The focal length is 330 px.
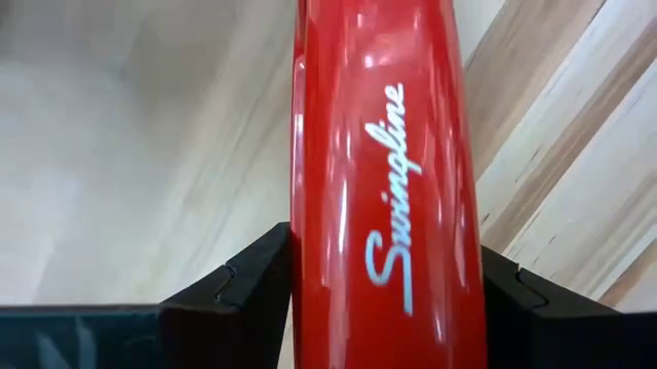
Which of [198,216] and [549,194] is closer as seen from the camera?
[198,216]

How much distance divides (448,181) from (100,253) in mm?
178

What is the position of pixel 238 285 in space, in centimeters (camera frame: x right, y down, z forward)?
(-1.8, 1.9, 6.6)

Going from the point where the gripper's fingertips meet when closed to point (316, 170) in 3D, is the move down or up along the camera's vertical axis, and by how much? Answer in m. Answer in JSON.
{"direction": "up", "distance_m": 0.022}

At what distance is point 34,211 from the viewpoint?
156 mm

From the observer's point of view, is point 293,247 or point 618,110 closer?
point 293,247

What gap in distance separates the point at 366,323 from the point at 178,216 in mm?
137

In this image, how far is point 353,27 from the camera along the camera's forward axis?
6.6 centimetres

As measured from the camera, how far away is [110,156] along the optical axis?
0.499 ft

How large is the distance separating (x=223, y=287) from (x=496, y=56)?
0.530 ft

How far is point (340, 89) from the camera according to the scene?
0.066m

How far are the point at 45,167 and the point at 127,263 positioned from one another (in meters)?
0.059

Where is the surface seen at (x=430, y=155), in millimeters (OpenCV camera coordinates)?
(18, -6, 61)

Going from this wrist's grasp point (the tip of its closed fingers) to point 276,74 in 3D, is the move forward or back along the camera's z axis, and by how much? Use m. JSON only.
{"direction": "forward", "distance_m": 0.040}

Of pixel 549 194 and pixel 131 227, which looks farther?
pixel 549 194

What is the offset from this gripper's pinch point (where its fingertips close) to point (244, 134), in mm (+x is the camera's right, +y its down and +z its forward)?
(-51, -44, 47)

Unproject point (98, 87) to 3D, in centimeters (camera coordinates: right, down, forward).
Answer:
(-10.1, -4.3, 14.2)

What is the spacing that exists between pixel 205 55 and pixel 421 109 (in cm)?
11.6

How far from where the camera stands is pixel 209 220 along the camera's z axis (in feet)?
0.554

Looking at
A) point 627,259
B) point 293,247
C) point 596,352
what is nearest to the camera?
point 596,352

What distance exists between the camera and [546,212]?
7.65 inches

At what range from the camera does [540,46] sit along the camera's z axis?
161 millimetres

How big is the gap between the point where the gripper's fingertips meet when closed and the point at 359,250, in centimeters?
5.0

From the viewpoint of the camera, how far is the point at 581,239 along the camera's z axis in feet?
0.670

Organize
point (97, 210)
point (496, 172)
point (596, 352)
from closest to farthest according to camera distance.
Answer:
point (596, 352), point (97, 210), point (496, 172)

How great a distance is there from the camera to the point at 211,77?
0.480ft

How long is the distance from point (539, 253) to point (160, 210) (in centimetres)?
21.9
